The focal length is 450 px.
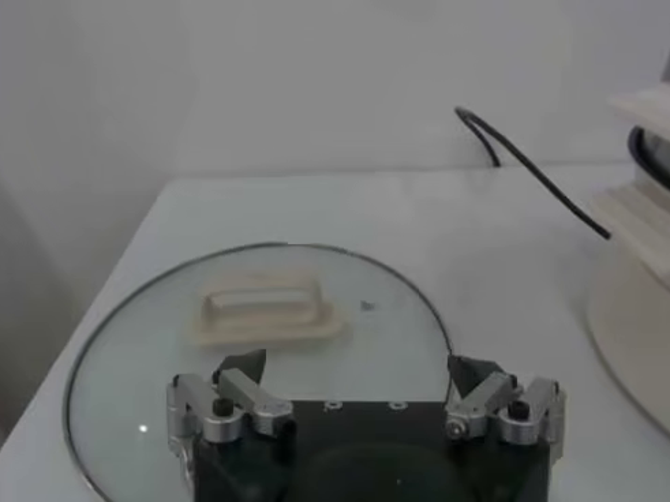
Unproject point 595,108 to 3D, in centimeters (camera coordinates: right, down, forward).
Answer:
(33.6, -18.4, 57.7)

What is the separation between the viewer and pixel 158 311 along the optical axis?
14.43 inches

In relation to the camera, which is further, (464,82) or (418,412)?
(464,82)

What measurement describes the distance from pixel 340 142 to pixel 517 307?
0.31 m

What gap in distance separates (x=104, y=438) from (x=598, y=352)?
343 millimetres

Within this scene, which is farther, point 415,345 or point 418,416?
point 415,345

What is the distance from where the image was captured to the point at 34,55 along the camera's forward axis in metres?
0.49

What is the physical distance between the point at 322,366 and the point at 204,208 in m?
0.28

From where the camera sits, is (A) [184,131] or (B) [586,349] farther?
(A) [184,131]

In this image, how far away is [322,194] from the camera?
538 mm

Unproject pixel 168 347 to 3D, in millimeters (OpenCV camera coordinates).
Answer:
(-124, 72, 334)

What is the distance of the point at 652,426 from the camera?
0.28 meters

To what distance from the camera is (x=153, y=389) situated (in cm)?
30.3

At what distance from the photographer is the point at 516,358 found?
0.33 metres

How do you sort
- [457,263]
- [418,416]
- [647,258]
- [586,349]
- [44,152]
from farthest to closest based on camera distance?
[44,152], [457,263], [586,349], [647,258], [418,416]

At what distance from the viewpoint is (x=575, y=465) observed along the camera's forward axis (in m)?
0.26

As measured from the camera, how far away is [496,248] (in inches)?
17.37

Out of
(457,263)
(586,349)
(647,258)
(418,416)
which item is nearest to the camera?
(418,416)

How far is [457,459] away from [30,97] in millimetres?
600

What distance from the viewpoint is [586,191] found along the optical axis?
1.828ft

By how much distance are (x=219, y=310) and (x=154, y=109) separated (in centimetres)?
33.8

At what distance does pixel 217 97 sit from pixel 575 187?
1.497 feet

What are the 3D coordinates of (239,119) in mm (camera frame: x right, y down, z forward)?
(-117, -161, 551)
